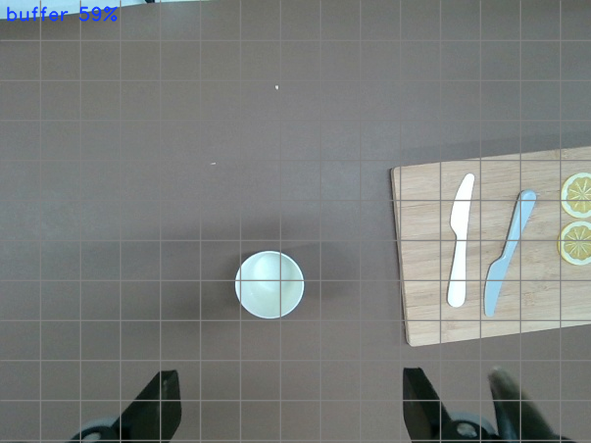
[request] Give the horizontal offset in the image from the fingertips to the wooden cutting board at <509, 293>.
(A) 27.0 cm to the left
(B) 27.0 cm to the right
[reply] (B)
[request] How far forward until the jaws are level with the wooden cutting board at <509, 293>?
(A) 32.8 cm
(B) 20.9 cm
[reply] (A)
